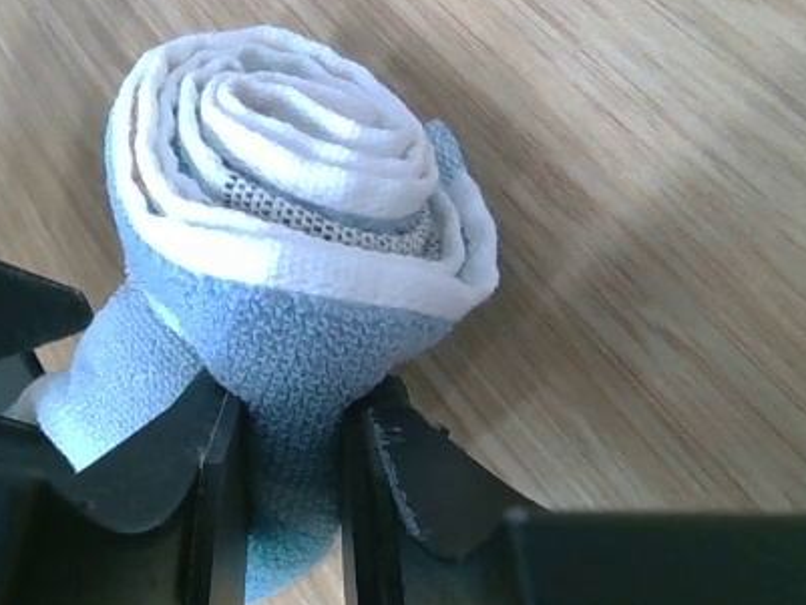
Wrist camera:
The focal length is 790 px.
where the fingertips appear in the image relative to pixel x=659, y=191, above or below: below
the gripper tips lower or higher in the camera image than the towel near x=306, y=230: lower
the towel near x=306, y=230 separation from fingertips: 4.5 cm
